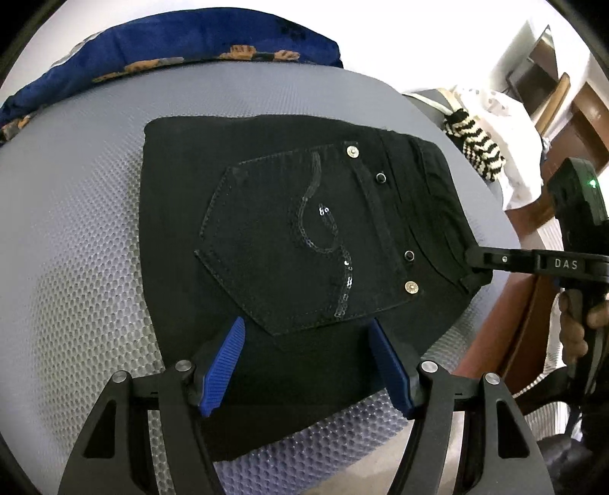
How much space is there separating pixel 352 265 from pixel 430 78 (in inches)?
36.96

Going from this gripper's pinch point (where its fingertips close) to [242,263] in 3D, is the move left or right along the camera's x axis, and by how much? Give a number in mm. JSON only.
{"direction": "left", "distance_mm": 34}

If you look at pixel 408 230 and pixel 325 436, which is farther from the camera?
pixel 408 230

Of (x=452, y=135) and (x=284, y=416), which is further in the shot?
(x=452, y=135)

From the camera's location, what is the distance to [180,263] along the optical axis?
0.121 meters

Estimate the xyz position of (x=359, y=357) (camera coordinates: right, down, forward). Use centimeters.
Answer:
(3.2, 5.8, 12.5)

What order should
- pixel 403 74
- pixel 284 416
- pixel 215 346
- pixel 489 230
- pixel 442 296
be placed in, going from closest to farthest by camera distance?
pixel 215 346 → pixel 284 416 → pixel 442 296 → pixel 489 230 → pixel 403 74

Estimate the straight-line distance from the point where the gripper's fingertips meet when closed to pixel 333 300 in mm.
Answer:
20

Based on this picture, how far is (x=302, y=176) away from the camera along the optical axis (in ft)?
0.501

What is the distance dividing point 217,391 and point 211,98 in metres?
0.311

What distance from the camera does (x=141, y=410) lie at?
0.054 m

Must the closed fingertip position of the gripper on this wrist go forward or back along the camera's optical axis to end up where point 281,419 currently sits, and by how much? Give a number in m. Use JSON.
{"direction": "back", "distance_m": 0.027}

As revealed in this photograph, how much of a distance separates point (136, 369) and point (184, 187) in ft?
0.387

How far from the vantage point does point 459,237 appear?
17.0cm

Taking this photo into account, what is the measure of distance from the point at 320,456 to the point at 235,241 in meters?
0.141

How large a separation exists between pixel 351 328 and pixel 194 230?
0.109 meters

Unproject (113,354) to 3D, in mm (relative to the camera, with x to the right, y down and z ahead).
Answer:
(-118, 61, 100)

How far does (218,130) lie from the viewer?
0.144 metres

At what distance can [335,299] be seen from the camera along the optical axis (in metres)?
0.135

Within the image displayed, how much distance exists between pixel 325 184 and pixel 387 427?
0.567 feet

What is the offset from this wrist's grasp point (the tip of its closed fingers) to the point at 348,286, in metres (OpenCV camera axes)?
(0.027, -0.016, 0.009)

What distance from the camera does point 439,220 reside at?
17.2 cm

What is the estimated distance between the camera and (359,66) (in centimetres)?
49.9

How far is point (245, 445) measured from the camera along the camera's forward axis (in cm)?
9.3

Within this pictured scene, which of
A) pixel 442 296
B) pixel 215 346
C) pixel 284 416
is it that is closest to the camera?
pixel 215 346

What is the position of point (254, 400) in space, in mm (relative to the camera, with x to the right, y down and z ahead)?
(-26, 75, 105)

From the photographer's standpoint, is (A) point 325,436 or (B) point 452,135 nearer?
(A) point 325,436
